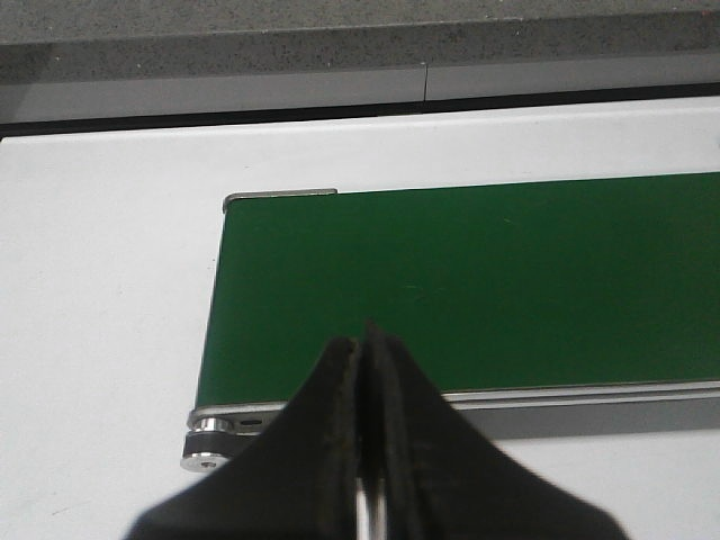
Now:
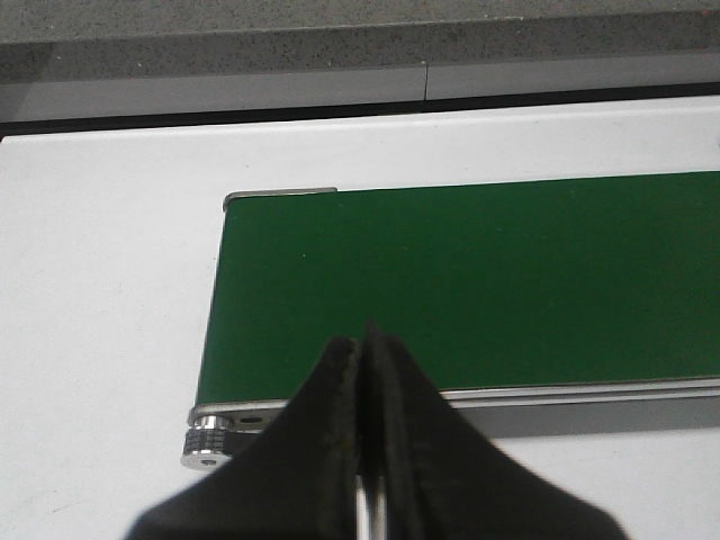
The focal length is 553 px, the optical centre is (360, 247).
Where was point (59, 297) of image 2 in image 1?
[58, 299]
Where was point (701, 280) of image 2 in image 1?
[702, 281]
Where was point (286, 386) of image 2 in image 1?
[287, 387]
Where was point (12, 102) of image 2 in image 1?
[11, 104]
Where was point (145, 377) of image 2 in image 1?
[145, 379]
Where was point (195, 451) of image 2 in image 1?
[194, 454]
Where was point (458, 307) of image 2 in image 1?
[458, 309]
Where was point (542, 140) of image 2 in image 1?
[542, 140]
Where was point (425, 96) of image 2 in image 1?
[425, 96]
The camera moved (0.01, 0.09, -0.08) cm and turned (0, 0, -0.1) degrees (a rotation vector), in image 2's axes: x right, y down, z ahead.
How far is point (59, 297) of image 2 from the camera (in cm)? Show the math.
Same point in image 1: (58, 299)
Lens distortion: small
With the camera's turn undone = (58, 299) rotated by (0, 0, 0.1) degrees = (58, 298)
Shift in x = 58 − 59 = -1 px, too small to triangulate
Depth by eye ≈ 41.7 cm
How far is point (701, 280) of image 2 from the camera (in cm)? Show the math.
Same point in image 1: (702, 281)
Lens distortion: small
With the camera's turn undone = (702, 281) rotated by (0, 0, 0.1) degrees = (702, 282)
Shift in y = 282 − 280 = 2 px, too small to triangulate
Depth by eye ≈ 32.9 cm
